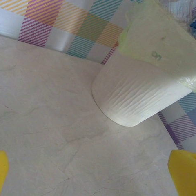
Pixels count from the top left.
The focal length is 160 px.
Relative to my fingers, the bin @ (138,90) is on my right.
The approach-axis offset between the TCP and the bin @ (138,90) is 305 millimeters.
